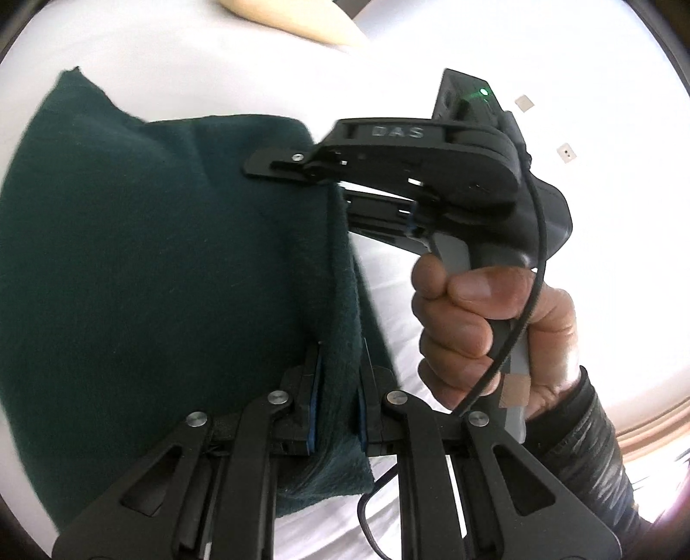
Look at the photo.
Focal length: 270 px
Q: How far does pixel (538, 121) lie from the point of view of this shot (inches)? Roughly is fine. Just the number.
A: 38
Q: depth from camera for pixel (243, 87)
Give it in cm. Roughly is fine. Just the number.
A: 29
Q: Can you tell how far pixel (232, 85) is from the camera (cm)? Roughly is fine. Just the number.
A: 28
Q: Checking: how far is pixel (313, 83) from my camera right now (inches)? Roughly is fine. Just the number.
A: 16
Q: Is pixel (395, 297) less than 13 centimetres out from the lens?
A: No.
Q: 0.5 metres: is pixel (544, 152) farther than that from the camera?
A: Yes.
